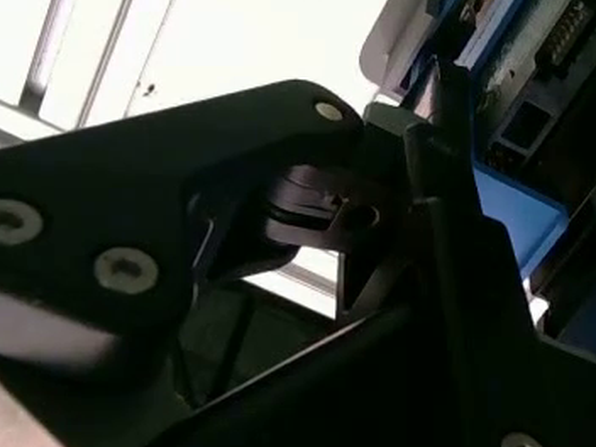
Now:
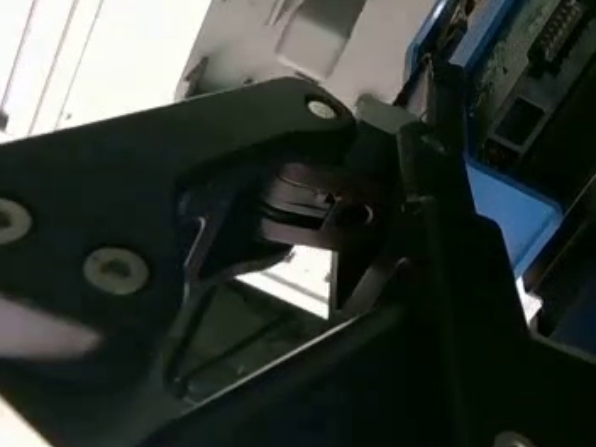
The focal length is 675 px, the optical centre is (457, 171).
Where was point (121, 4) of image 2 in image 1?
out of view
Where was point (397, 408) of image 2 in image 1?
on the gripper
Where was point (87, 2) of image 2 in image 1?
out of view
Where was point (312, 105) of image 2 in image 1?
on the gripper
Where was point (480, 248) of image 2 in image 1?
on the gripper
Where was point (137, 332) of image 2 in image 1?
on the gripper
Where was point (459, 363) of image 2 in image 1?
on the gripper
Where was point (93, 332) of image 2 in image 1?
on the gripper
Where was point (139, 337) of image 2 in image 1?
on the gripper
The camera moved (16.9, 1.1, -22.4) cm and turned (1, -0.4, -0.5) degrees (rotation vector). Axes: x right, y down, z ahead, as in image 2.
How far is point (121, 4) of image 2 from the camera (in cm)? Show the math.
Match in image 1: out of view, so can't triangulate
Depth by eye ≈ 46.4 cm
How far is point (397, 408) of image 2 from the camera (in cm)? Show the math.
Match in image 1: it moves with the camera, so can't triangulate
Depth by eye ≈ 7.1 cm
